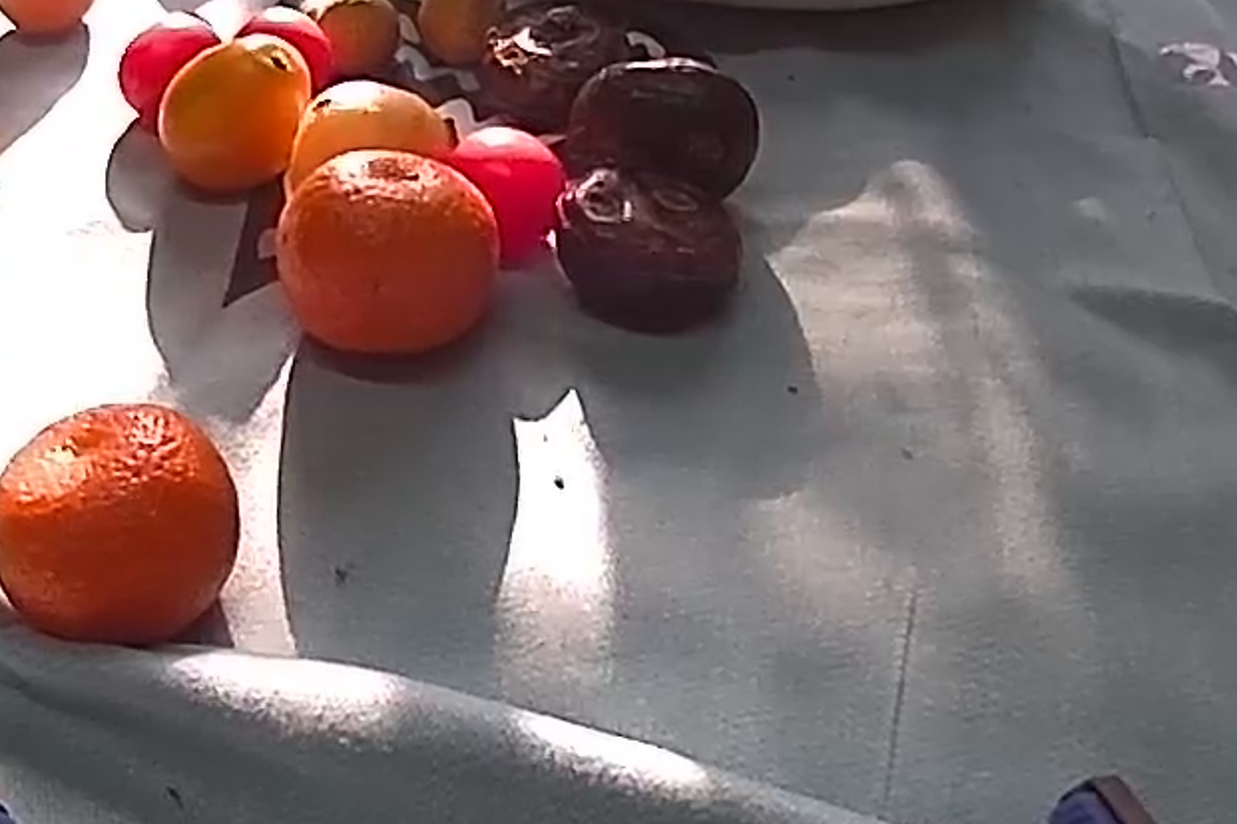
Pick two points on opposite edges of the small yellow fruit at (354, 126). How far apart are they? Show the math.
Actual size ≈ 3.3 cm
Endpoints: (295, 140), (433, 109)
Size in pixels = sqrt((433 - 295)^2 + (140 - 109)^2) = 141 px
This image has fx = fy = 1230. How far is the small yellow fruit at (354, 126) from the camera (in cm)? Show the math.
Distance from the camera = focal length * actual size / size in pixels = 1230 * 3.3 / 141 = 28.8 cm
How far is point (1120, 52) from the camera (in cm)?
35.7
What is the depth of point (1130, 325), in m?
0.270
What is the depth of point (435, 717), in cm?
17.3
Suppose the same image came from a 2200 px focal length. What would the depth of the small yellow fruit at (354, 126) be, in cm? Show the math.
Distance from the camera = focal length * actual size / size in pixels = 2200 * 3.3 / 141 = 51.5 cm
